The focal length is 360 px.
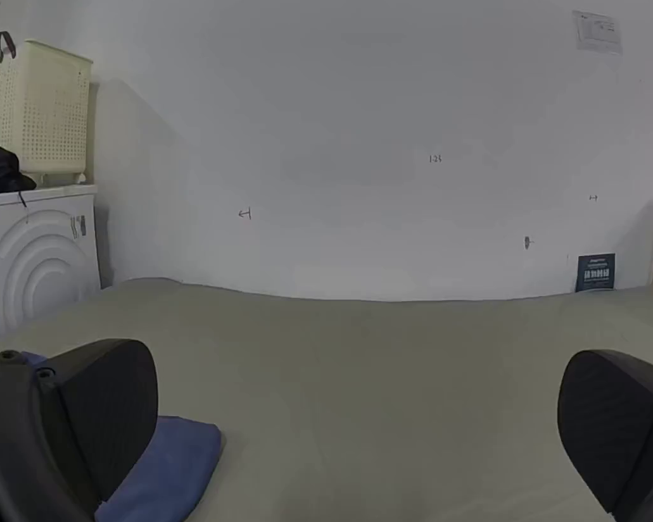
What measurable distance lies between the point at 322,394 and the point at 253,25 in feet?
3.006

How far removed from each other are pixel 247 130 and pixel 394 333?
2.099 feet

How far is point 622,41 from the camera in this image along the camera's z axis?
0.663 metres

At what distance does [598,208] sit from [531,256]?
0.252 m

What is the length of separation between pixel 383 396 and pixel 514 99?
2.563 feet

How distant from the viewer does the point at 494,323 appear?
76.5 centimetres

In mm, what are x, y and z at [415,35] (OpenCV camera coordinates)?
(224, -574, 774)

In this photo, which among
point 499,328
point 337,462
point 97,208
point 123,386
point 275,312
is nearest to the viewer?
point 123,386

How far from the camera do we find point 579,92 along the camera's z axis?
0.738 metres

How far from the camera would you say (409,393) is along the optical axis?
1.818 ft

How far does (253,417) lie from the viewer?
1.664 ft

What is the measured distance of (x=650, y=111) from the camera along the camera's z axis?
0.707 meters

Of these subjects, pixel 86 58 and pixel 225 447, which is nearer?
pixel 225 447

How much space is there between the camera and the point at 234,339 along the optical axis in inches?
29.55

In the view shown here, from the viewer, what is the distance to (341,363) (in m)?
0.662

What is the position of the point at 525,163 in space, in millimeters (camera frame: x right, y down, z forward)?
(524, -240, 821)

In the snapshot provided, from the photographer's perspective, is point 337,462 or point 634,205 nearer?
point 337,462

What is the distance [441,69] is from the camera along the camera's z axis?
2.590 ft

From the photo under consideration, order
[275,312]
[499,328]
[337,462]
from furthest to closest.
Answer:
[275,312] → [499,328] → [337,462]

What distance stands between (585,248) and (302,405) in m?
0.869

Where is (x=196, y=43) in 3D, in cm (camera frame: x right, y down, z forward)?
(-39.8, -60.7, 86.5)

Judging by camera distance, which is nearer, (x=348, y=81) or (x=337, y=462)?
(x=337, y=462)

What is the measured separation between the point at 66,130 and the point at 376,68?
99.7 cm
